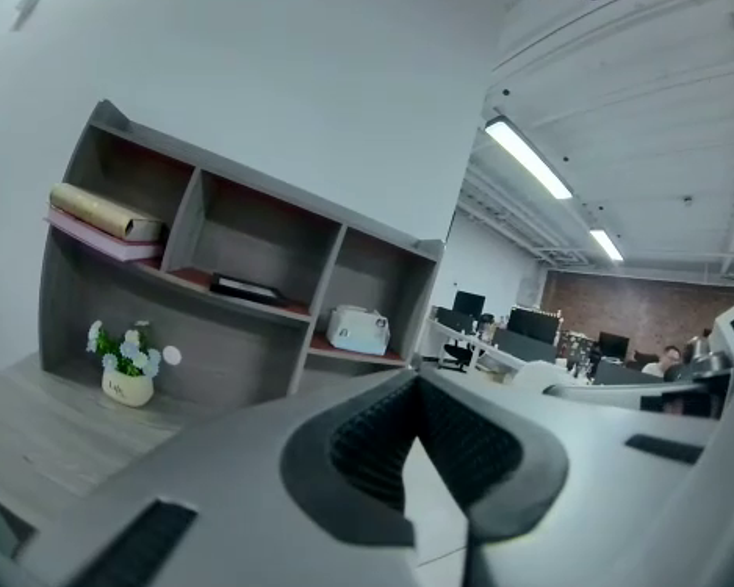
Operator: Is the spot at pixel x=618, y=298 farther from the camera than the spot at pixel x=410, y=118? Return a boolean.
Robot: True
Operator: Say the depth of the spot at pixel x=485, y=445. I need it in inches. Digits only.
Robot: 2.7
Operator: The spot at pixel x=313, y=174 is how far from the camera? I need it in inches. Digits only.
Robot: 21.2
Operator: Are the camera and the spot at pixel x=324, y=174 less than 40 inches apart? Return a boolean.
Robot: True
Operator: The spot at pixel x=216, y=238 — depth? I need it in inches. Digits only.
Robot: 20.1
Operator: dist the spot at pixel x=410, y=118 to the spot at pixel x=284, y=387? I need it in inches. Digits only.
Robot: 33.6
Operator: I'd like to know the distance between the spot at pixel x=485, y=445 and the spot at pixel x=618, y=298. I need it in inches. Digits only.
Robot: 217.5
Operator: For the log: distance between the spot at pixel x=216, y=238 and the spot at pixel x=324, y=174? I need it in inches. Digits only.
Robot: 11.8
